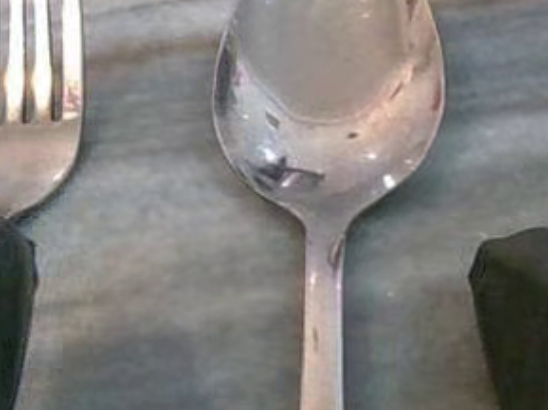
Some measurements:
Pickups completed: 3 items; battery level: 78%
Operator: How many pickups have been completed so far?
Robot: 3 items
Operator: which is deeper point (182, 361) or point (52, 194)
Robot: Point (52, 194).
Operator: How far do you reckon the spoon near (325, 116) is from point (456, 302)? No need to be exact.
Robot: 4 cm.
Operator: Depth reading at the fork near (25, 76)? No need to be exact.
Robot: 16 cm.
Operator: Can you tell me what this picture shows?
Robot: A shiny metal spoon and part of a fork lie on a streaky grey surface, with dark gripper fingers showing at the left and right edges.
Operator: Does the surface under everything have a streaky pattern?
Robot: Yes, it does.
